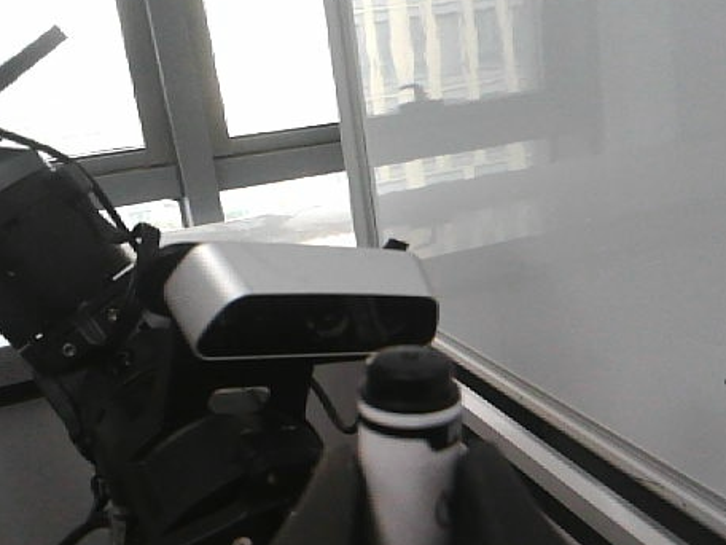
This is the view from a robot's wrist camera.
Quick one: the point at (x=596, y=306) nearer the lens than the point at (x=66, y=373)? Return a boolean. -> False
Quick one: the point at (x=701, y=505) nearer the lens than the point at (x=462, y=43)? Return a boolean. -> True
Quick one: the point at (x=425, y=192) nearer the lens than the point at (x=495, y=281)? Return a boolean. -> False
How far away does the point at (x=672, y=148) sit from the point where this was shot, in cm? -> 34.7 cm
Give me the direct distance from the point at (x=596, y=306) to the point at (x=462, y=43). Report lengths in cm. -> 20.8 cm
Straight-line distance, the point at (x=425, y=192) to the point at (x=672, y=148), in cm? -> 30.6 cm
